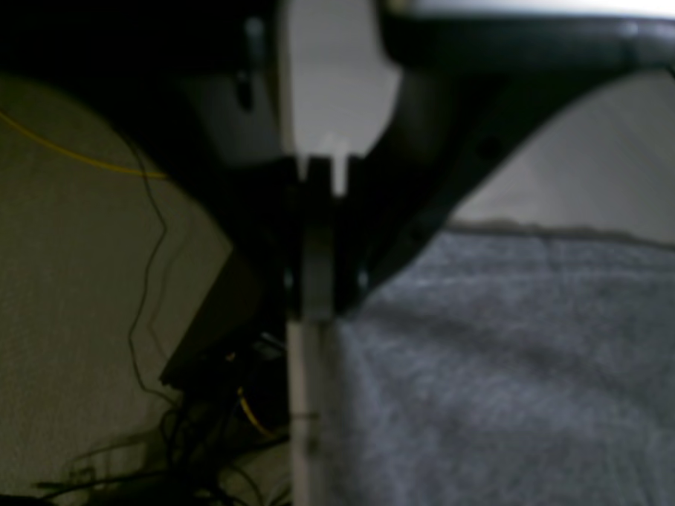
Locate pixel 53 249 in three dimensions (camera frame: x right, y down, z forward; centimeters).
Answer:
(-55.5, -0.7, 76.3)

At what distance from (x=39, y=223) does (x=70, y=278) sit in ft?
0.421

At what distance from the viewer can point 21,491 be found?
0.608 m

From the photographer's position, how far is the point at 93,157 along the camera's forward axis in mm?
867

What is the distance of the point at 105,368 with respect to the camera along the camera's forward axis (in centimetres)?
72.7

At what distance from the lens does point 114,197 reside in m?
0.861

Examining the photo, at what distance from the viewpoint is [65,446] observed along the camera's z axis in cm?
65.8

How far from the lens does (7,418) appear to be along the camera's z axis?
0.634 metres

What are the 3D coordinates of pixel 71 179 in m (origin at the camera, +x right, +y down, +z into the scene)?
(-0.570, -0.157, 0.832)

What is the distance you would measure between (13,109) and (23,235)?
29.6 cm

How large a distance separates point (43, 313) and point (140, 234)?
0.736 feet

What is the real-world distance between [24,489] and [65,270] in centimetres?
36.5

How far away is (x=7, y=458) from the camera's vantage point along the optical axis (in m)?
0.614

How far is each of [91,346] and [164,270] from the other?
0.193 meters

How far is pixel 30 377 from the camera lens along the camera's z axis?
669 mm

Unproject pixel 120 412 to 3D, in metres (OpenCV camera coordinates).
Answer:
(-0.395, 0.288, 0.713)

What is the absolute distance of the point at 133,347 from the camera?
761mm

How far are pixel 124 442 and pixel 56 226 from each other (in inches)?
17.23
